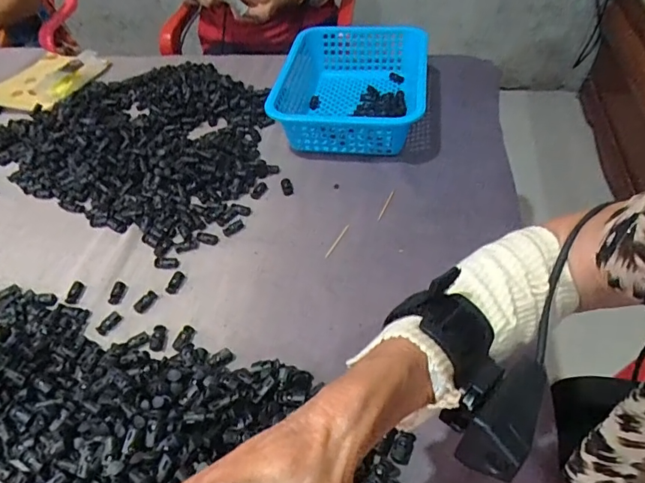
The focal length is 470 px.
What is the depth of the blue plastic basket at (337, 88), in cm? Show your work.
Edges: (264, 103), (426, 102)
Real size ≈ 25.4 cm
Size in pixels = √((426 − 264)² + (103 − 102)²) = 162 px
Distance from the camera = focal length × real size / size in pixels = 470 × 25.4 / 162 = 73.7 cm
